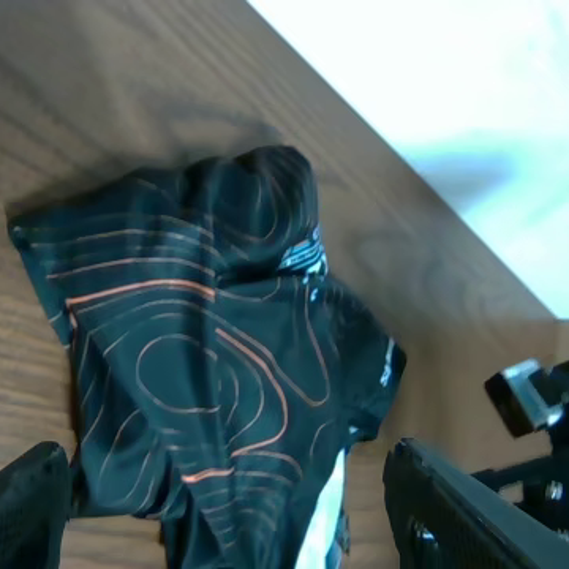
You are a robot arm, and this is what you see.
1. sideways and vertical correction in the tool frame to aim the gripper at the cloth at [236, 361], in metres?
Move the gripper 0.004 m right and 0.073 m down.
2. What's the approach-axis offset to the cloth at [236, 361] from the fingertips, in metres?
Around 0.141 m forward.
